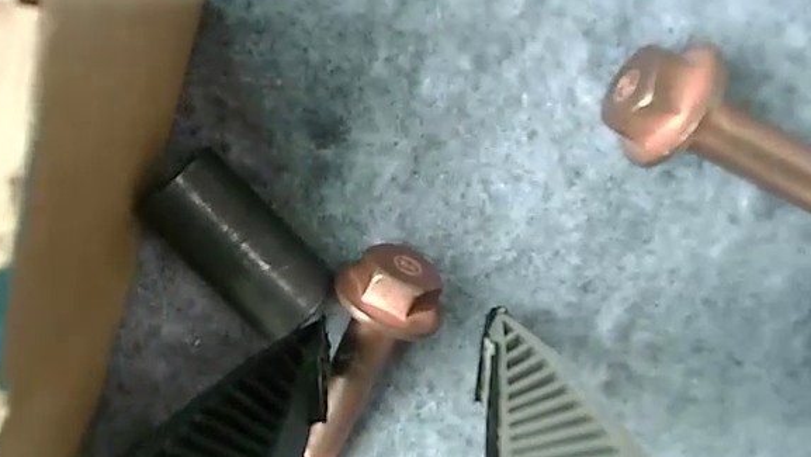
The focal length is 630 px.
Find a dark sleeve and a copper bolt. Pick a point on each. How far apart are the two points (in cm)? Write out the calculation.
Dark sleeve: at (231, 243), depth ≈ 11.2 cm
Copper bolt: at (375, 326), depth ≈ 11.5 cm
Difference across the image ≈ 3.0 cm
Depth difference = 11.5 − 11.2 = 0.3 cm
Straight-line distance = √(difference across the image² + depth difference²) = √(3.0² + 0.3²) = 3.0 cm
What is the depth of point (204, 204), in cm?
11.1
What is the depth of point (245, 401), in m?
0.104
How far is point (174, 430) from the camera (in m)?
0.095
